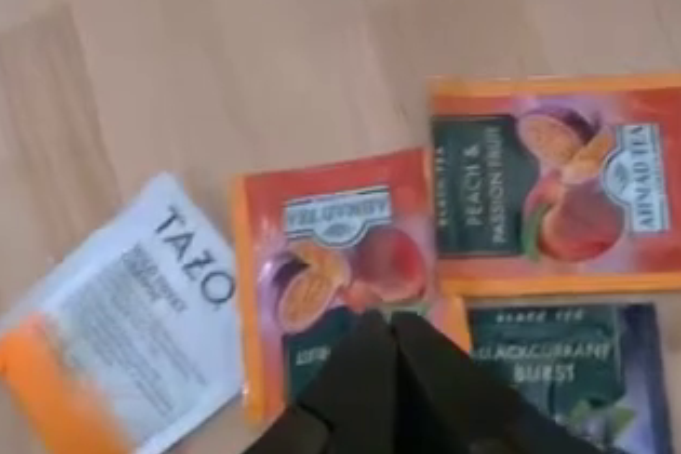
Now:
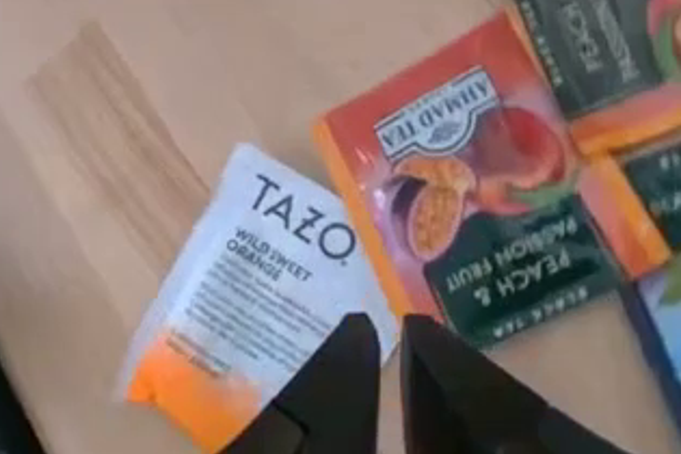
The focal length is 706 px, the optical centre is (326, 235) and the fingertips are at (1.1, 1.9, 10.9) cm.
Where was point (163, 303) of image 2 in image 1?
[43, 288]
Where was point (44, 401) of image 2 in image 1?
out of view
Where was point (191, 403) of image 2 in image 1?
[37, 387]
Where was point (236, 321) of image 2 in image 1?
[104, 327]
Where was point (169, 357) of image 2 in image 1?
[31, 340]
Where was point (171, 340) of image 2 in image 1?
[39, 325]
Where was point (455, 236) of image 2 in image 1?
[317, 319]
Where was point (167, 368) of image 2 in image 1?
[25, 349]
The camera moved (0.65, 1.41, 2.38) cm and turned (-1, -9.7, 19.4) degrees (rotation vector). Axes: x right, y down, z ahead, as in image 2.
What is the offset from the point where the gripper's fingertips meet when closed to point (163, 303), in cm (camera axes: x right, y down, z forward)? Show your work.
Match in image 1: (43, 288)
Lens distortion: small
Without the rotation = (43, 288) rotated by (1, 9.7, -19.4) degrees = (202, 341)
Parallax in x = 202 - 163 = 39 px
Pixels from centre = 202 - 326 = -124 px
Depth = (focal length * move right - pixels from centre * move ahead) / parallax = (706 * 0.65 - (-124) * 2.38) / 39 = (458.9 - (-295.12)) / 39 = 754.02 / 39 = 19.3 cm
Right of the camera = (x - centre x) * depth / focal length = (163 - 326) * 19.3 / 706 = -4.5 cm
Down from the camera = (y - centre y) * depth / focal length = (303 - 235) * 19.3 / 706 = 1.9 cm
Offset = (right, down, depth) - fingertips = (-4.5, 1.9, 19.3) - (1.1, 1.9, 10.9) = (-5.6, 0.0, 8.4) cm
Between the fingers? no
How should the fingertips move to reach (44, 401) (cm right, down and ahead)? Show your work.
Match in image 1: out of view, so can't triangulate
Estimated depth ~ 22.0 cm
Right of the camera = (x - centre x) * depth / focal length = (44 - 326) * 22.0 / 706 = -8.8 cm
Down from the camera = (y - centre y) * depth / focal length = (401 - 235) * 22.0 / 706 = 5.2 cm
Offset = (right, down, depth) - fingertips = (-8.8, 5.2, 22.0) - (1.1, 1.9, 10.9) = (-9.9, 3.3, 11.1) cm
Between the fingers? no
